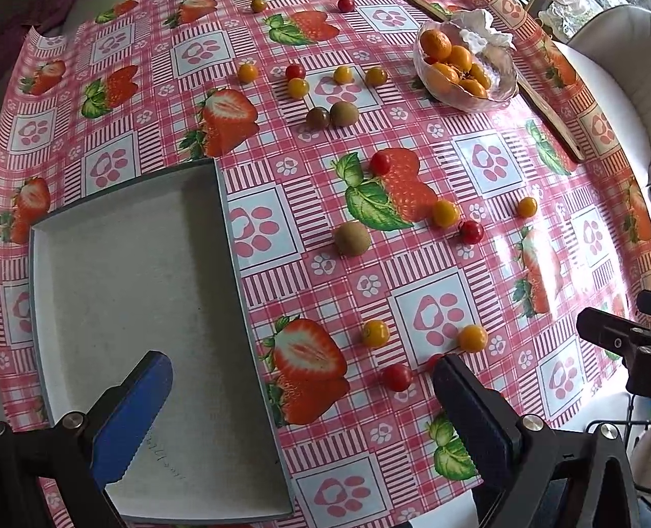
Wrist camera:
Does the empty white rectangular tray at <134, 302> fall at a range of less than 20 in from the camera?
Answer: Yes
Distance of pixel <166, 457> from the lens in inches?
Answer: 8.2 in.
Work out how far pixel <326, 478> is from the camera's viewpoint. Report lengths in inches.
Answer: About 8.8 in.
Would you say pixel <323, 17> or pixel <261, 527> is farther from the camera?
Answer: Looks like pixel <323, 17>.
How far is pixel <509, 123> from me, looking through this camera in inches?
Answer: Around 12.0 in.
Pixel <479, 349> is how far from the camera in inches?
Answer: Pixel <479, 349> sits about 9.3 in away.
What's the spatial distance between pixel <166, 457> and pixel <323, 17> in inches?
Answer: Looks like 20.7 in.
